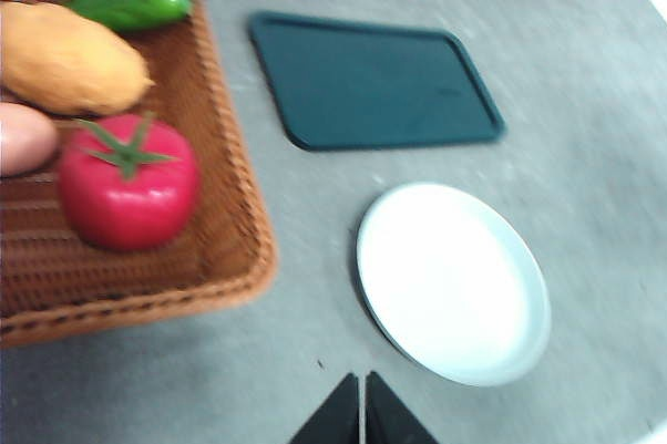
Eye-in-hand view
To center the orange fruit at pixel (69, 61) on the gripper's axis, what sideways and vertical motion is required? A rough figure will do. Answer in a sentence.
Centering the claw on the orange fruit at pixel (69, 61) means moving it 0.18 metres to the left and 0.08 metres up.

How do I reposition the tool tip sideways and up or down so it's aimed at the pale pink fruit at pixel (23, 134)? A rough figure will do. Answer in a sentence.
Aiming the tool tip at the pale pink fruit at pixel (23, 134) without moving forward requires 0.20 metres to the left and 0.04 metres up.

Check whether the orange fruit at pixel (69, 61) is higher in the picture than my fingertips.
Yes.

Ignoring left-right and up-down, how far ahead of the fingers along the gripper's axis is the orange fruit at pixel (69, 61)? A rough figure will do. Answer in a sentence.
The remaining forward travel before the fingers are even with the orange fruit at pixel (69, 61) is 0.23 metres.

